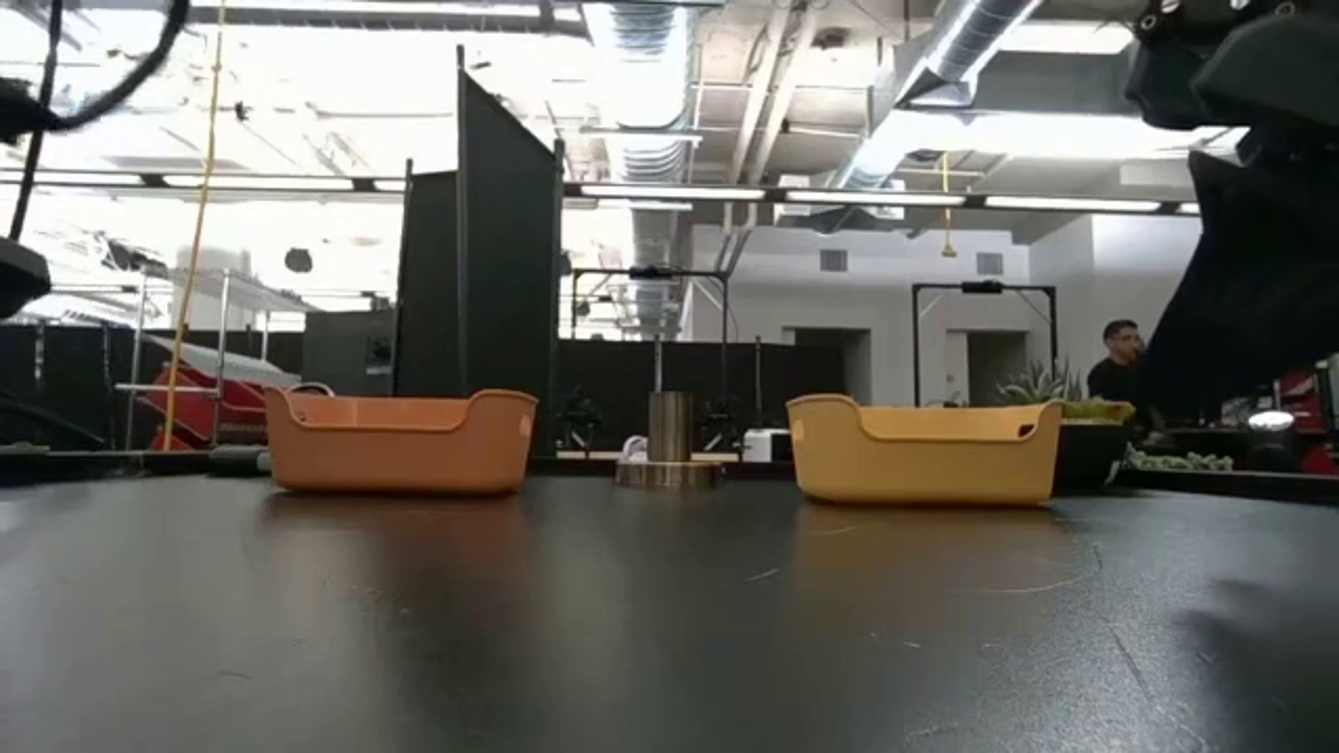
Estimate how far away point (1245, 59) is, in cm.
16.1
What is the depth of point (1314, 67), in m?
0.151
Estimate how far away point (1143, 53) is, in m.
0.238
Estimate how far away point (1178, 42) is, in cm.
21.8
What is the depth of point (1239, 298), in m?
0.201
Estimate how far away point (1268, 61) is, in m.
0.157
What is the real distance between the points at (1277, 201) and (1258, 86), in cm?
3.7
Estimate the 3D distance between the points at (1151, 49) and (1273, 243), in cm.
8.5
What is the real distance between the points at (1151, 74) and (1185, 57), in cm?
1.0
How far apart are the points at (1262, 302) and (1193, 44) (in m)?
0.087
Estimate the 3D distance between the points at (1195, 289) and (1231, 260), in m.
0.012
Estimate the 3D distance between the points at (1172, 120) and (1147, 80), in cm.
4.4
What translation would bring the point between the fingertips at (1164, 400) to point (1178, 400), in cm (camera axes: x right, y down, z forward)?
1.8, 0.1, 1.7
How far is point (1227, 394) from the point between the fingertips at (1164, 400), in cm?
2.9
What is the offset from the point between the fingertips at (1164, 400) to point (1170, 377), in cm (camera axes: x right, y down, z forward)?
-1.8, -0.8, -2.8
